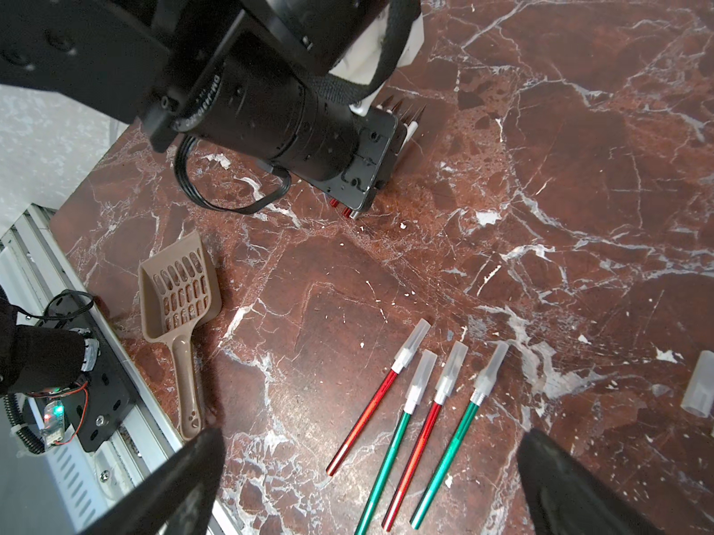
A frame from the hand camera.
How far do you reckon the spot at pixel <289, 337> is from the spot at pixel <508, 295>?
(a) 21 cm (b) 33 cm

a

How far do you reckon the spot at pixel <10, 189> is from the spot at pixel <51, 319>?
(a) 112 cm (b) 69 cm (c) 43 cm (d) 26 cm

d

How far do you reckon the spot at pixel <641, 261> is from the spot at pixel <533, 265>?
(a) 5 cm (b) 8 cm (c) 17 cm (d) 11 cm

b

